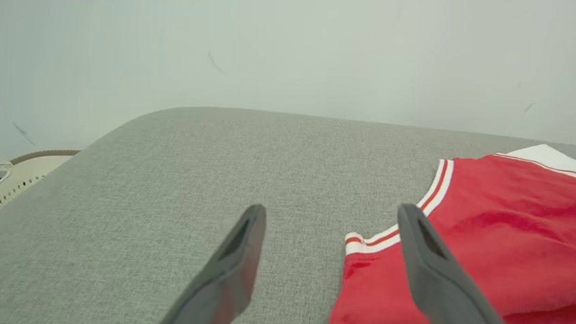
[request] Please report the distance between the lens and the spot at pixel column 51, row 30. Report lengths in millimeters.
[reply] Around 645 mm.
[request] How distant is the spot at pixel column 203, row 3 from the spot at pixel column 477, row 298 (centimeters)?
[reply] About 61.7 cm, straight-line.
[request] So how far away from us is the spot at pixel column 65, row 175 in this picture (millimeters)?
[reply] It's 335 mm away.
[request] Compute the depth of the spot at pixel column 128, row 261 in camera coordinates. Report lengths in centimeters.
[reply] Approximately 22.5 cm.
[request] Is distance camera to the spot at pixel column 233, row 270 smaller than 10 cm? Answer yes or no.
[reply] yes
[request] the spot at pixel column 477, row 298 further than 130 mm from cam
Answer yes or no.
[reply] no
